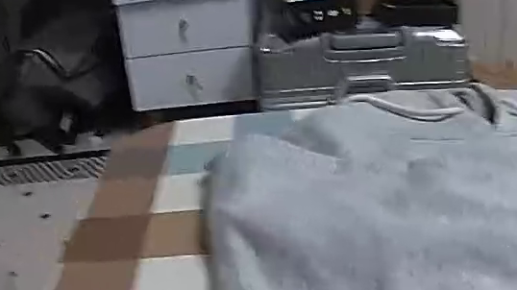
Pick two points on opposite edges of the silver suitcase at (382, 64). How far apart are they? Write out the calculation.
True size ~ 47.9 cm
Edge pixels: (257, 72), (468, 60)
Size in the image = sqrt((468 - 257)**2 + (72 - 60)**2) = 211 px
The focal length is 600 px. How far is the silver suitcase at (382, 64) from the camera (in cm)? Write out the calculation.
Depth = focal length * true size / size in the image = 600 * 47.9 / 211 = 136.2 cm
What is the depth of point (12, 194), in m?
1.373
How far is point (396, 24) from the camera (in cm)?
130.0
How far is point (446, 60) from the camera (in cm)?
129.5
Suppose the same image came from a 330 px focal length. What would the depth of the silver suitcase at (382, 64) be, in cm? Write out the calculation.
Depth = focal length * true size / size in the image = 330 * 47.9 / 211 = 74.9 cm
